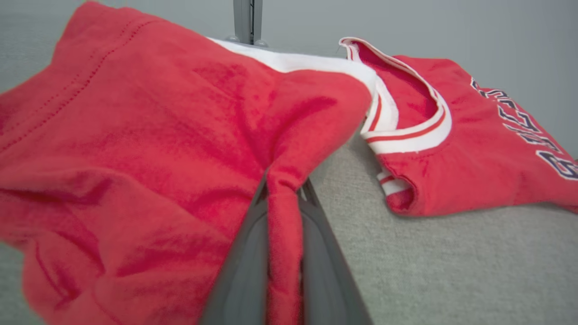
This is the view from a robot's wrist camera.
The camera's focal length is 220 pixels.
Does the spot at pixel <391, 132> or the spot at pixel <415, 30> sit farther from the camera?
The spot at pixel <415, 30>
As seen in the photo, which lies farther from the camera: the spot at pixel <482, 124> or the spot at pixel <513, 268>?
The spot at pixel <482, 124>
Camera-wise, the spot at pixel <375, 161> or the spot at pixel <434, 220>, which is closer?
The spot at pixel <434, 220>
